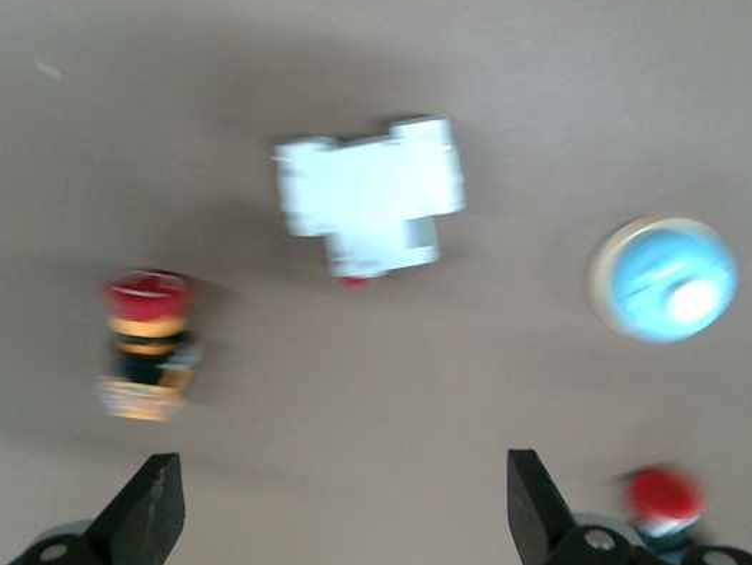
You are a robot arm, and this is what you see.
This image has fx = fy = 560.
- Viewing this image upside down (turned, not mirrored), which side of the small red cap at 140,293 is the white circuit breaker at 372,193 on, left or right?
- Left
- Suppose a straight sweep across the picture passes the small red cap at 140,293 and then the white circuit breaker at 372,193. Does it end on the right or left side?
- Right
